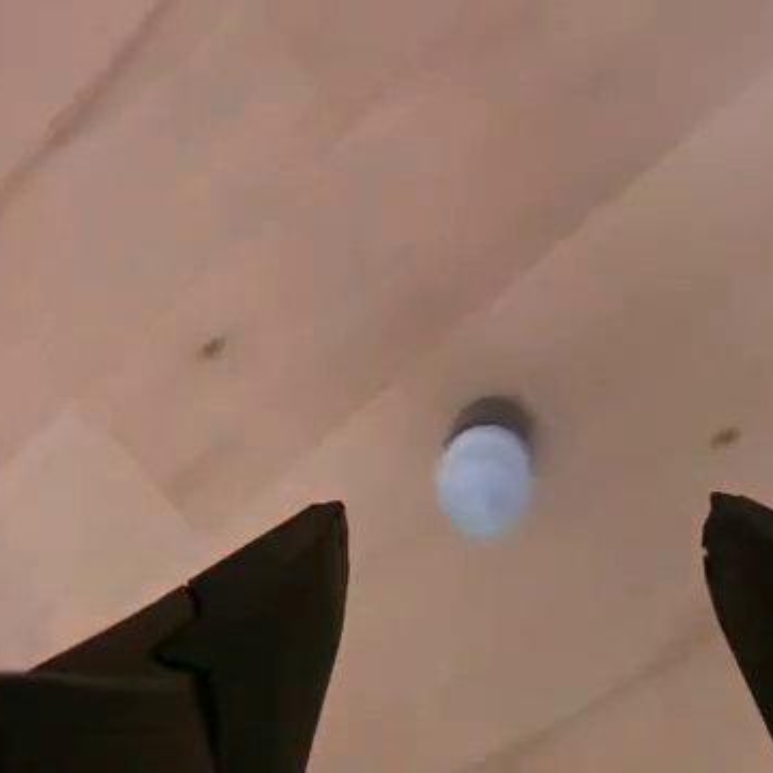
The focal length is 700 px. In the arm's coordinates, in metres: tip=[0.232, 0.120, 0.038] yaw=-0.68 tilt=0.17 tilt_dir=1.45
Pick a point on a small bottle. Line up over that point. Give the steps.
Small bottle: at (486, 460)
Spot straight below the gripper: (521, 457)
Gap right in the image ≈ -0.006 m
Gap up in the image ≈ 0.000 m
Image right, in the arm's axes = (cos(yaw), sin(yaw)) = (cos(-0.68), sin(-0.68)) = (0.778, -0.629)
Image up, in the arm's axes = (-sin(yaw), cos(yaw)) = (0.629, 0.778)
Move = gap right × image right + gap up × image up = -0.006 × (0.778, -0.629) + 0.000 × (0.629, 0.778) = (-0.005, 0.004) m
Goal = tip + move = (0.232, 0.120) + (-0.005, 0.004) = (0.227, 0.124) m
Distance to move = √((-0.005)² + 0.004²) = 0.006 m
Lined up already (within 0.02 m)? 0.006 < 0.02, so yes
